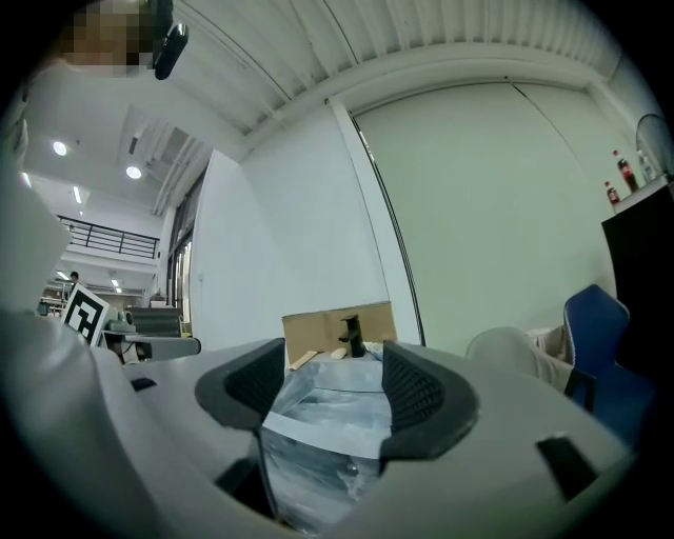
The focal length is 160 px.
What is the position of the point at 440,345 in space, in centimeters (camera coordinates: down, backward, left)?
(42.8, -70.7, -56.1)

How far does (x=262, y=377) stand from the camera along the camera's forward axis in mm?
66

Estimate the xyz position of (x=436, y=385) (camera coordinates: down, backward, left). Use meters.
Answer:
(0.045, -0.045, -0.038)

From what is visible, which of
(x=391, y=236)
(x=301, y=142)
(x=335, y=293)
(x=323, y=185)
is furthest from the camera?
(x=301, y=142)

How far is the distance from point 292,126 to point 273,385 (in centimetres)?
183.8

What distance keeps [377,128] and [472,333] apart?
1.552 m

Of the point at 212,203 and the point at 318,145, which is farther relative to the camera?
the point at 212,203

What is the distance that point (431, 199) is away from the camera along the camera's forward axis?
0.818m

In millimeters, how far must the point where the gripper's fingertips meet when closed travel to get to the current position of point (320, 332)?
706

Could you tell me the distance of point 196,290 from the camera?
1.567 meters

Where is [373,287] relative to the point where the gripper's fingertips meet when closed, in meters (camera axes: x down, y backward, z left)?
(0.048, -0.606, -0.179)

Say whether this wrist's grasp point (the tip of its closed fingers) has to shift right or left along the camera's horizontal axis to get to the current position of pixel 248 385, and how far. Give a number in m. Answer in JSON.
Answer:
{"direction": "left", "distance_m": 0.031}

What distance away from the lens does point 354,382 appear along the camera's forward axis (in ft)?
1.735

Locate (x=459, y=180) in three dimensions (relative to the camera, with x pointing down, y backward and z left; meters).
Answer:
(-0.517, -0.750, -0.750)

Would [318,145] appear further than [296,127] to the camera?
No

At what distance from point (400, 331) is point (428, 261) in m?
0.422

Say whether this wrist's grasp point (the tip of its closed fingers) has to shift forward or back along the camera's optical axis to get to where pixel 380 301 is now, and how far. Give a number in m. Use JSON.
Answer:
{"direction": "forward", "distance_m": 0.579}

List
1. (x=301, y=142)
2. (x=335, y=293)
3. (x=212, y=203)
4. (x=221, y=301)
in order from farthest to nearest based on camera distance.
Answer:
(x=212, y=203) > (x=221, y=301) > (x=301, y=142) > (x=335, y=293)

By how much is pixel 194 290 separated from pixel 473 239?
272.0 cm

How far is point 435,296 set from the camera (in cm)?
75.7

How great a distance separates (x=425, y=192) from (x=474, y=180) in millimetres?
326

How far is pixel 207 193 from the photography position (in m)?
1.857

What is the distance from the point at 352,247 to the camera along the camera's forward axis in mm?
788

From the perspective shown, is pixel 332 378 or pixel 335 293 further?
pixel 335 293

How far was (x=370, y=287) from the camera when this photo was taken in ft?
2.355

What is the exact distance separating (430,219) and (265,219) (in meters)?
1.110

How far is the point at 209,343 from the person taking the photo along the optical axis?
1.311m
